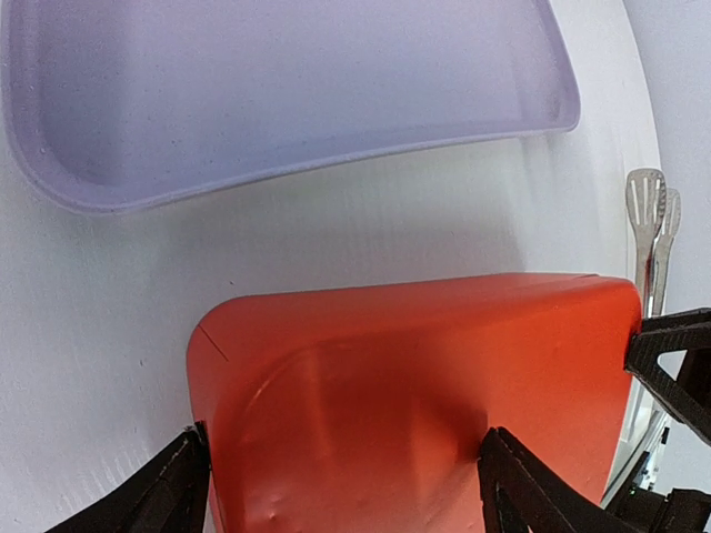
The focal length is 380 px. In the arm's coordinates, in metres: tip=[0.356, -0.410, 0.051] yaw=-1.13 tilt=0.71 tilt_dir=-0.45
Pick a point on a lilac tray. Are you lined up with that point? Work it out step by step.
Lilac tray: at (144, 102)
Going straight down, the gripper lands at: (344, 454)
Gap right in the picture ≈ -0.047 m
Gap up in the picture ≈ 0.101 m
Picture right, in the arm's axes = (cos(yaw), sin(yaw)) = (cos(-1.13), sin(-1.13)) = (0.427, -0.904)
Picture up, in the arm's axes = (-sin(yaw), cos(yaw)) = (0.904, 0.427)
Move = gap right × picture right + gap up × picture up = -0.047 × (0.427, -0.904) + 0.101 × (0.904, 0.427) = (0.071, 0.086) m
Target = tip + move = (0.356, -0.410) + (0.071, 0.086) = (0.427, -0.324) m
Length of the move = √(0.071² + 0.086²) = 0.112 m
Lined up (within 0.02 m)? 0.112 ≥ 0.02, so no
